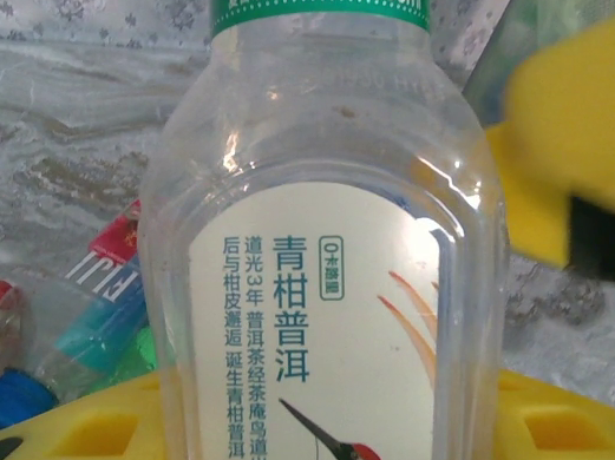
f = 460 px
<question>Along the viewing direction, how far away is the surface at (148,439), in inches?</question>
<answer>Relative to the camera, the surface at (148,439) sits at a depth of 2.6 inches.</answer>
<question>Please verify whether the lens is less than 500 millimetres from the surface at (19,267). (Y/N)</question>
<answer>Y</answer>
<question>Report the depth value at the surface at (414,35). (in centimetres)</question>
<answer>Relative to the camera, the surface at (414,35) sits at a depth of 7.1 centimetres.</answer>
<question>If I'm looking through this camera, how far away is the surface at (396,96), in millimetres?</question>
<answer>The surface at (396,96) is at a depth of 64 millimetres.</answer>
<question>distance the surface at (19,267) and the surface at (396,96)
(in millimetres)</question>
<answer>From the surface at (19,267) to the surface at (396,96) it is 319 millimetres.</answer>
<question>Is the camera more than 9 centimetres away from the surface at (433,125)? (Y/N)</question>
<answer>N</answer>
